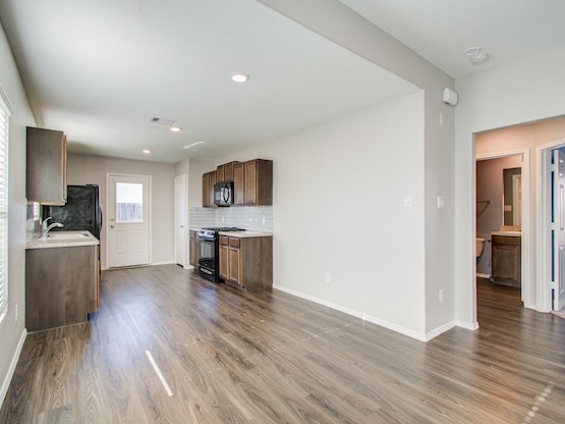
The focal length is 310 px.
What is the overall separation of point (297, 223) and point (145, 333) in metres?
2.39

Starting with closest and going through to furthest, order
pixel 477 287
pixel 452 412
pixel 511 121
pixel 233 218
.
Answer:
pixel 452 412
pixel 511 121
pixel 477 287
pixel 233 218

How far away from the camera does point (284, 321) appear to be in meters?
3.40

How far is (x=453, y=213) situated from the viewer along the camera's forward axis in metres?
3.31

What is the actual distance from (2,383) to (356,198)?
11.1 ft

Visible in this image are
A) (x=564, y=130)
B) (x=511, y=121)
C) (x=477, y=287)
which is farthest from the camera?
(x=477, y=287)

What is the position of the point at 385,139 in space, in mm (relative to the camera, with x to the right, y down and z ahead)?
(1091, -776, 3274)

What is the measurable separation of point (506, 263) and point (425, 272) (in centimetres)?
312

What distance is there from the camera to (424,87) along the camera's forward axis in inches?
114

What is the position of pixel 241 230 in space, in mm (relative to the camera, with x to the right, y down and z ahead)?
(-757, 347, 5627)

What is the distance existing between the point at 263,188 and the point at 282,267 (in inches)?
50.8

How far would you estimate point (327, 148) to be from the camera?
3.97 m

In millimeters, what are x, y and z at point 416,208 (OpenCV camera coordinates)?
(1305, -35, 2996)

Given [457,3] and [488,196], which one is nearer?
[457,3]

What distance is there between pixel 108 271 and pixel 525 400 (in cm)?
660

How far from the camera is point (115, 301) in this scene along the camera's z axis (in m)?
4.15

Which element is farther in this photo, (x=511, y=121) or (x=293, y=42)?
(x=511, y=121)

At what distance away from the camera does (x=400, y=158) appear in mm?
3141

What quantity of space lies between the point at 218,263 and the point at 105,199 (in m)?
3.08

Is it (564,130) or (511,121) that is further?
(564,130)

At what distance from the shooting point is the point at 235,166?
542cm

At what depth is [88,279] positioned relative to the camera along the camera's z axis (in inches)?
133

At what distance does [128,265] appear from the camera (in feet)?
21.8
